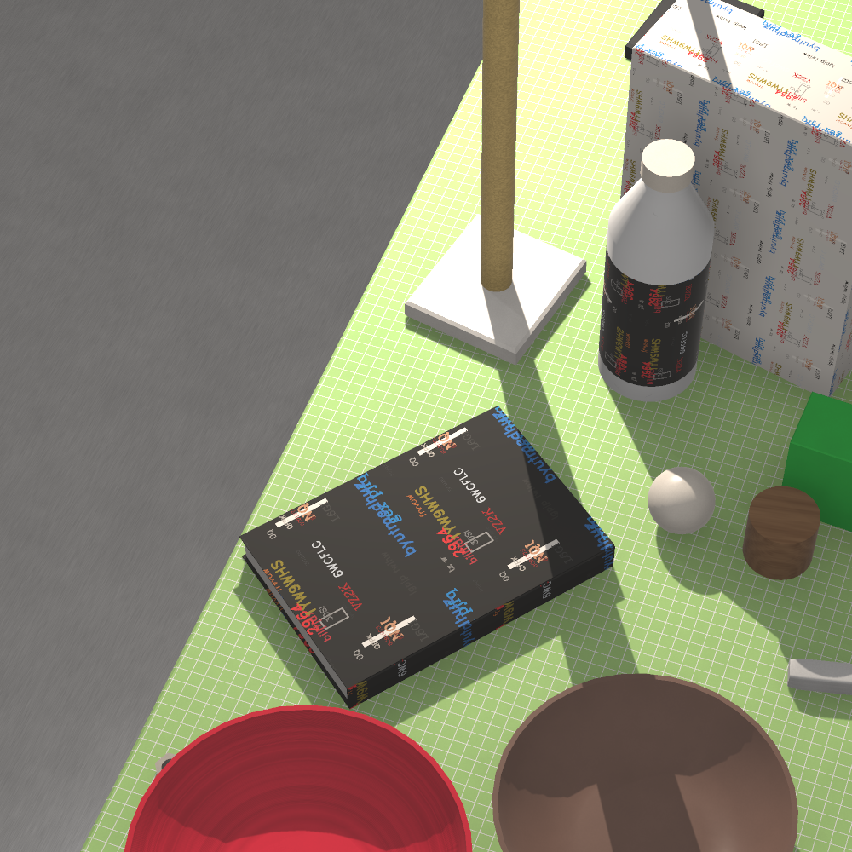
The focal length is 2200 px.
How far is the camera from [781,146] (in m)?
1.240

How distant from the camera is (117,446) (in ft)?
7.428

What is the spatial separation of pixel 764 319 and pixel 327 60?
4.459ft

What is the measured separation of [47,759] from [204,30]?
1002 millimetres

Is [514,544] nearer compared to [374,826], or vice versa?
[374,826]

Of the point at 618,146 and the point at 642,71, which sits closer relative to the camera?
the point at 642,71

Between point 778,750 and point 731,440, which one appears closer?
point 778,750

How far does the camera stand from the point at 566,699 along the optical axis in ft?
3.943

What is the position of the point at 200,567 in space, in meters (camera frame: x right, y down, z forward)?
(-0.222, 0.139, 2.170)

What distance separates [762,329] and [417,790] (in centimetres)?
37.8

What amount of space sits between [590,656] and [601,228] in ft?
1.097

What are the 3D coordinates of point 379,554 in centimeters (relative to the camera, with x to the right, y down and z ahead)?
(-2.7, 7.4, 127.6)

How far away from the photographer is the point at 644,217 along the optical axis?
49.67 inches

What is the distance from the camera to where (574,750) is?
1205 millimetres

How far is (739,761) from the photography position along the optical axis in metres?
1.193

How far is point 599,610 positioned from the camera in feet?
4.183

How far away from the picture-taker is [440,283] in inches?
55.63
